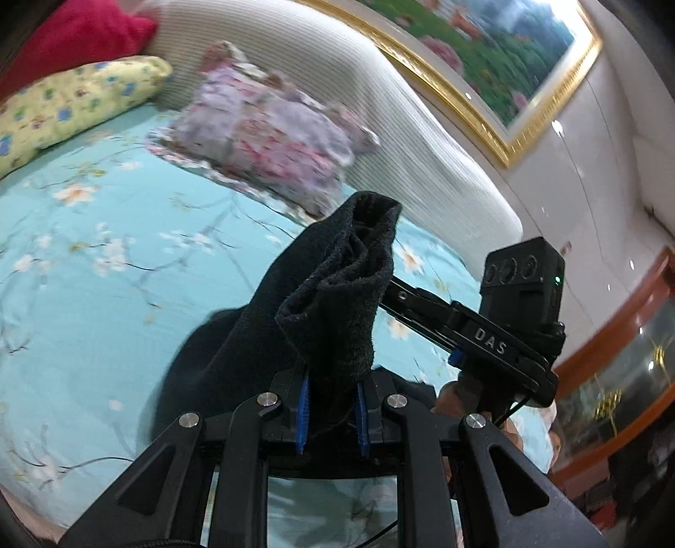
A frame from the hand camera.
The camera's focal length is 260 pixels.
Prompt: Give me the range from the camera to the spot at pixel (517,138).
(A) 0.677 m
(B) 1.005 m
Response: (A) 0.677 m

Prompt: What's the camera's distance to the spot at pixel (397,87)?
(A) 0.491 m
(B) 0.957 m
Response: (A) 0.491 m

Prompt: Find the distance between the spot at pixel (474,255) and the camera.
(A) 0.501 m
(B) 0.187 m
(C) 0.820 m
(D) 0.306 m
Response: (C) 0.820 m

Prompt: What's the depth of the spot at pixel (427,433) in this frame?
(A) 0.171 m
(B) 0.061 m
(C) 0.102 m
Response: (B) 0.061 m

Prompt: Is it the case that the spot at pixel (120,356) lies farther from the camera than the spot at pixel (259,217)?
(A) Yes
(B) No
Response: (B) No

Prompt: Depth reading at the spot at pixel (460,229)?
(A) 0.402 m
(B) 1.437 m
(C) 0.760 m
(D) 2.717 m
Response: (C) 0.760 m

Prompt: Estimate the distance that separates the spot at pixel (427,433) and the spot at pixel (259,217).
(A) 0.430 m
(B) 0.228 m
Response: (A) 0.430 m

